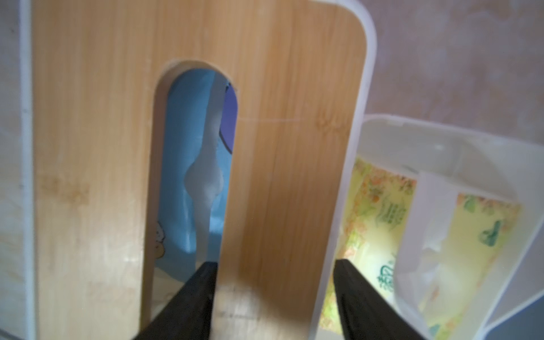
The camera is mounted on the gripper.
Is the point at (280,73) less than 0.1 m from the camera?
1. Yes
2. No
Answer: 1
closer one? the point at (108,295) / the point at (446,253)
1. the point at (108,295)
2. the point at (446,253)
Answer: 1
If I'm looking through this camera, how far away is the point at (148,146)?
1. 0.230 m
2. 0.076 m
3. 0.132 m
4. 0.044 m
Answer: 2
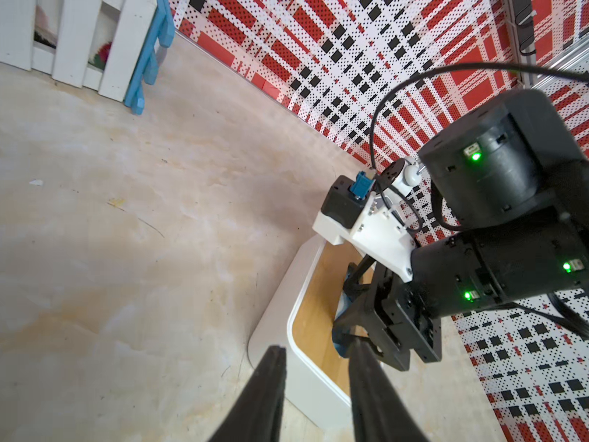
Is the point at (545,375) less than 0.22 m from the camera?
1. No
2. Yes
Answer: 1
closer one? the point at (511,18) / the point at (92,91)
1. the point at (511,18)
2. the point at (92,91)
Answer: 2
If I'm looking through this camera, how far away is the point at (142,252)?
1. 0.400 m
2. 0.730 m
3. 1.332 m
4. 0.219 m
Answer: 4
